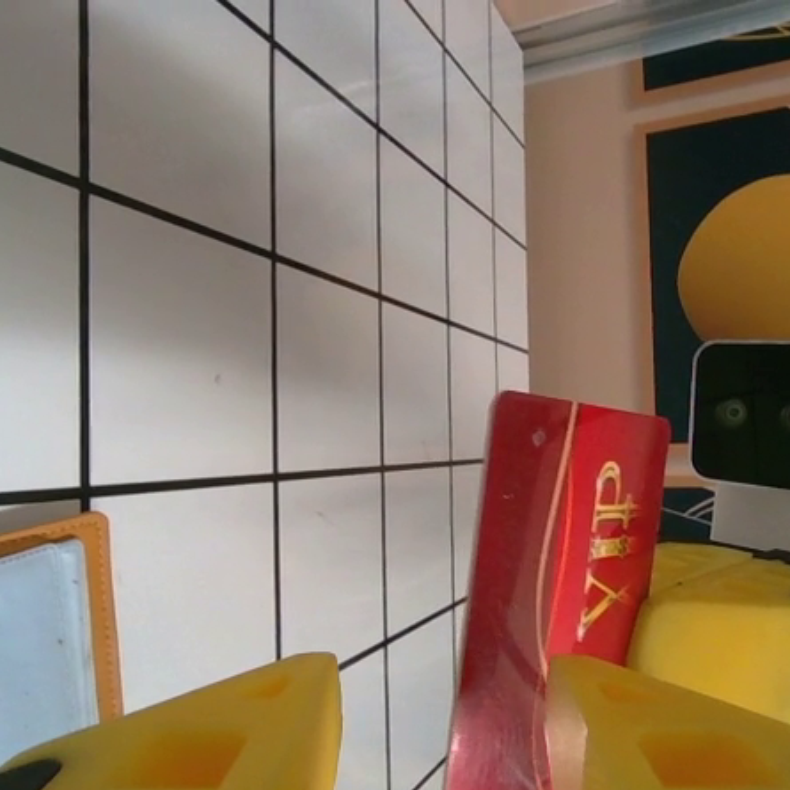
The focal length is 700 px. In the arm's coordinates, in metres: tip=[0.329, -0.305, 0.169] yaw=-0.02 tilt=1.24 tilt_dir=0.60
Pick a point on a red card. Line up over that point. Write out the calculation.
Red card: pixel (553, 568)
Where the gripper would land: (443, 685)
Gap right in the picture ≈ 0.014 m
Gap up in the picture ≈ 0.015 m
Picture right, in the arm's axes = (cos(yaw), sin(yaw)) = (cos(-0.02), sin(-0.02)) = (1.000, -0.020)
Picture up, in the arm's axes = (-sin(yaw), cos(yaw)) = (0.020, 1.000)
Move = gap right × picture right + gap up × picture up = 0.014 × (1.000, -0.020) + 0.015 × (0.020, 1.000) = (0.014, 0.015) m
Goal = tip + move = (0.329, -0.305) + (0.014, 0.015) = (0.343, -0.290) m
Distance to move = √(0.014² + 0.015²) = 0.021 m
Lined up already (within 0.02 m)? 0.021 ≥ 0.02, so no
